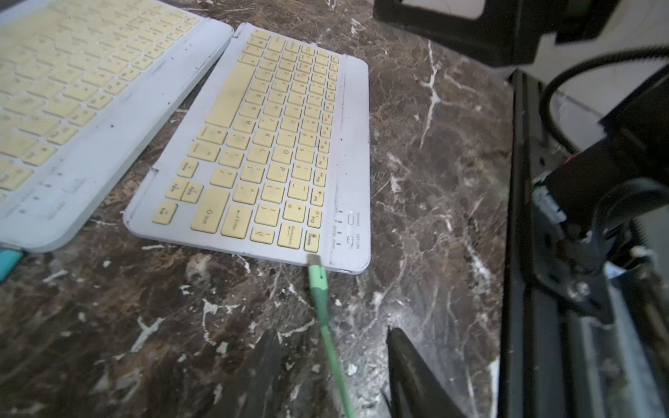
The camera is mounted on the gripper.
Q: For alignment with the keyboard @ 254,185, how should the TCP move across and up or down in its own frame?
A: Left by 2.1 inches / up by 1.1 inches
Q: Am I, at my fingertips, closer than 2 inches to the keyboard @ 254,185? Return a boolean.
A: False
